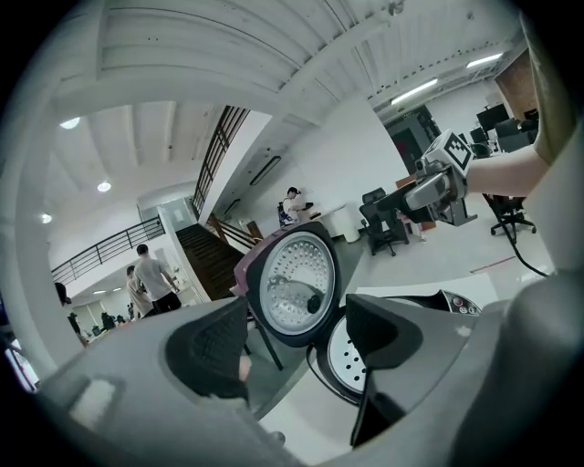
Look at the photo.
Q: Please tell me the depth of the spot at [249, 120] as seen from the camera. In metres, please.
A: 1.81 m
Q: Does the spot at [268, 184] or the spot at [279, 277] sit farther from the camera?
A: the spot at [268, 184]
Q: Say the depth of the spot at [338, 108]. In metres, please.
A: 2.05 m
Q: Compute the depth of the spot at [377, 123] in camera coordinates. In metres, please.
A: 1.83 m
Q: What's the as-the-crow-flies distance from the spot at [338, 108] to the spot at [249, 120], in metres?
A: 1.69 m
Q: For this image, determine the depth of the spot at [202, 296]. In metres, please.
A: 1.88 m
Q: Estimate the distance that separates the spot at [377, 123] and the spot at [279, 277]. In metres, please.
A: 2.91 m
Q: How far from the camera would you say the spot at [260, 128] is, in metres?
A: 1.76 m
